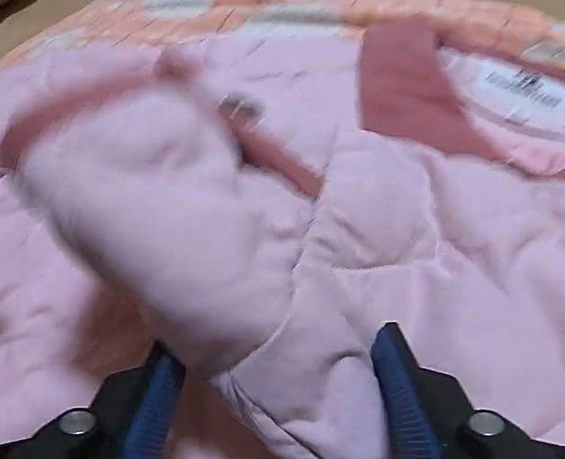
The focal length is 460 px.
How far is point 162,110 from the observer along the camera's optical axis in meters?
0.115

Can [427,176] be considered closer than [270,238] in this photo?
No

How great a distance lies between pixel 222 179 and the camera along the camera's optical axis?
0.118 metres

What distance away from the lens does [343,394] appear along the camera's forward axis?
10.5 cm

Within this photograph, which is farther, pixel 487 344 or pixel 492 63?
pixel 492 63

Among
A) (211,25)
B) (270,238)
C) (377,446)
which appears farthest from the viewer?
(211,25)

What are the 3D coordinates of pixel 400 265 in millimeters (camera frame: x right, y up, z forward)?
(38, -11, 142)

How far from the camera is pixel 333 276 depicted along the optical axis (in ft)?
0.411

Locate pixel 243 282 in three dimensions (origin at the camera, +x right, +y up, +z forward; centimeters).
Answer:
(-0.9, -1.2, 10.3)

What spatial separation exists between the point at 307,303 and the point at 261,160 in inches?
2.24

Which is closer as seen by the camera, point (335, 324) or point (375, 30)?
point (335, 324)

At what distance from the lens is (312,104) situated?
0.264 meters

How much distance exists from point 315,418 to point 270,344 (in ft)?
0.070

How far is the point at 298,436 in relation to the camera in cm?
10.0

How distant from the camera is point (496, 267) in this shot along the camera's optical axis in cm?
14.4

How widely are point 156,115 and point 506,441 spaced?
10.9cm

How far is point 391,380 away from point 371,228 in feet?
0.174

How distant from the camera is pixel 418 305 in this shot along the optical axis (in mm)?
133

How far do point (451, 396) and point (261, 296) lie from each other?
47 millimetres

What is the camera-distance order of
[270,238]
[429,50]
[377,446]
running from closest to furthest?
1. [377,446]
2. [270,238]
3. [429,50]

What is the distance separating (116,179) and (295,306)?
2.03 inches

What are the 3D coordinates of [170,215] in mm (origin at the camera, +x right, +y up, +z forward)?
(-25, 3, 102)

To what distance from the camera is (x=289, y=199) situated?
0.138m
